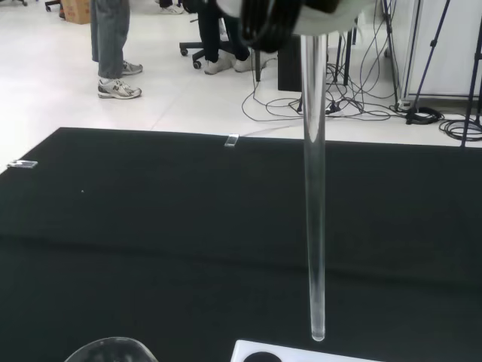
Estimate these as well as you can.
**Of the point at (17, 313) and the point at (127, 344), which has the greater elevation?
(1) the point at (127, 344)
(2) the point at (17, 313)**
1

